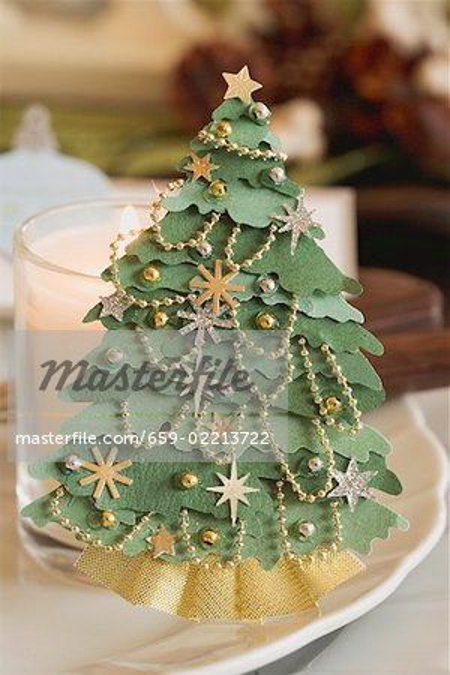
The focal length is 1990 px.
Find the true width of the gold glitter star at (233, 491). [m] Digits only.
0.013
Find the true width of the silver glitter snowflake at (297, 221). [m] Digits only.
0.012
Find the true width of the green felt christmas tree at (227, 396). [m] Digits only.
0.079
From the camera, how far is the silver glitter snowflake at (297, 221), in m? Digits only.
0.492
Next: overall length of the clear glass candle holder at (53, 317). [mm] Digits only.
100
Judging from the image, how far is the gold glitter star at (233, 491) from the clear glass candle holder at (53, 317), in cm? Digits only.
7.9
